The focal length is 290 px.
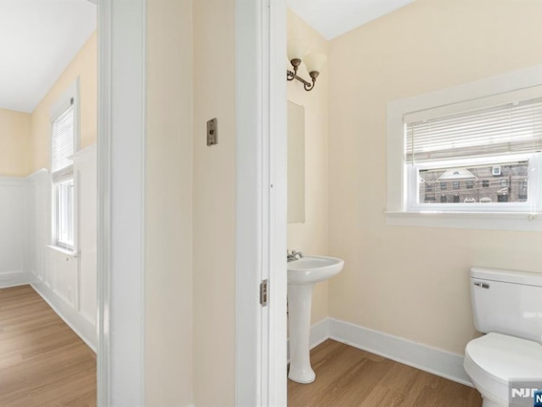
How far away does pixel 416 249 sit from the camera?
2.18m

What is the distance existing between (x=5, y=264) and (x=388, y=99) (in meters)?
5.36

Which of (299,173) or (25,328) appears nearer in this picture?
(299,173)

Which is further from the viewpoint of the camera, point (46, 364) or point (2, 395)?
point (46, 364)

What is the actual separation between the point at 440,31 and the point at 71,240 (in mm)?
3955

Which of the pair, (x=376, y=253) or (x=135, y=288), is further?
(x=376, y=253)

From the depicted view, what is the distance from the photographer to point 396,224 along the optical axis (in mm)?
2267

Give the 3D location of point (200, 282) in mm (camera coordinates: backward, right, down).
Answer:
(-1315, -317, 355)

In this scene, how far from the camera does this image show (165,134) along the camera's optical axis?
1.29 meters

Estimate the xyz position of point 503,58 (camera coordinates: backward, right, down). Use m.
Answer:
(-1.85, 1.43, -0.89)

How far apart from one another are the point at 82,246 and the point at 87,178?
0.62 metres

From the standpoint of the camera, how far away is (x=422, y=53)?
84.5 inches

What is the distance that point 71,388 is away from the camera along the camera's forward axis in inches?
75.3

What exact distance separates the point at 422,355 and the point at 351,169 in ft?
4.85

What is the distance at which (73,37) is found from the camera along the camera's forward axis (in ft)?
8.43

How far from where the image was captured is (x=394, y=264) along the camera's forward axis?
7.47ft

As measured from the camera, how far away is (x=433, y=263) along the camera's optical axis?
2100 mm

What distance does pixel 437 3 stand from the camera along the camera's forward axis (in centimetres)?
208

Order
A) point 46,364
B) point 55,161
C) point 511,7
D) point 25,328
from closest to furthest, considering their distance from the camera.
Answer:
1. point 511,7
2. point 46,364
3. point 25,328
4. point 55,161

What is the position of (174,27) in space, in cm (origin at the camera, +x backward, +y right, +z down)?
(-132, -44, -80)

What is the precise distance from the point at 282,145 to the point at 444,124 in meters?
1.59

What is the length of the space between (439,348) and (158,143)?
7.29 ft

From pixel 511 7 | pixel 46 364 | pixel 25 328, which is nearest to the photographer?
pixel 511 7
